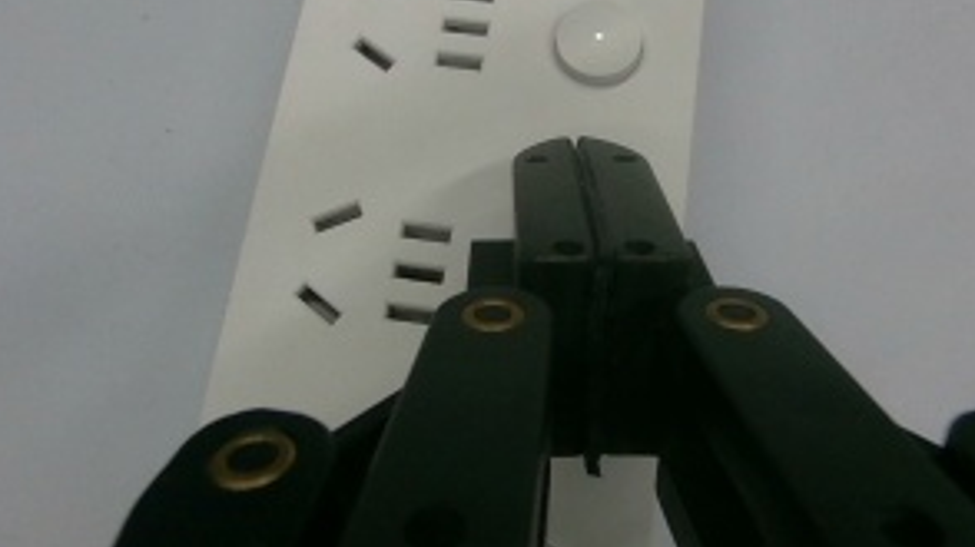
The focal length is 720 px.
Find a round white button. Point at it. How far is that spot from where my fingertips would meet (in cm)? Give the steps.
Where the fingertips would meet: at (556, 207), depth ≈ 10.8 cm
Round white button: at (598, 41), depth ≈ 11.8 cm
Forward = object depth − fingertip depth = 11.8 − 10.8 = 1.0 cm
Right of the fingertips ≈ 0.7 cm
Down from the fingertips ≈ -2.8 cm
Distance = √(forward² + right² + down²) = √(1.0² + 0.7² + (-2.8)²) = 3.1 cm
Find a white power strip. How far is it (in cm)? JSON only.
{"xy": [495, 34], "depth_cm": 12.1}
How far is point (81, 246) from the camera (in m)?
0.14
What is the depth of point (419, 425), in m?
0.06
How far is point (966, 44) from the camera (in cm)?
15.3
